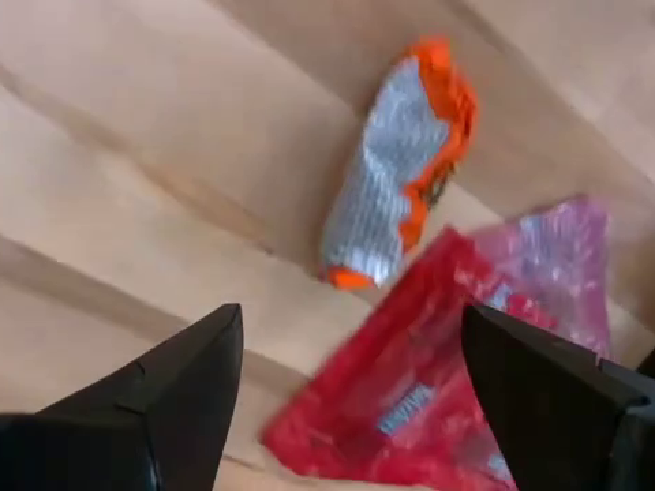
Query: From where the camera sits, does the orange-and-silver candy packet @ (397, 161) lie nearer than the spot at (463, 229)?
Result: yes
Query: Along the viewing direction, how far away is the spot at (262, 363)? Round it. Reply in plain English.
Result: Seen from the camera, the spot at (262, 363) lies at a depth of 16 cm.
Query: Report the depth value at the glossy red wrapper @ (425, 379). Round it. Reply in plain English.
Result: The camera sees the glossy red wrapper @ (425, 379) at a depth of 17 cm.
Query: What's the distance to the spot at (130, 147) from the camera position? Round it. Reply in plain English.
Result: The camera sees the spot at (130, 147) at a depth of 13 cm.
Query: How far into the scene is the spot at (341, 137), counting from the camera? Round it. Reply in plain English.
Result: Seen from the camera, the spot at (341, 137) lies at a depth of 14 cm.
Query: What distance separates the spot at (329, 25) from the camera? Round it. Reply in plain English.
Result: The depth of the spot at (329, 25) is 13 cm.
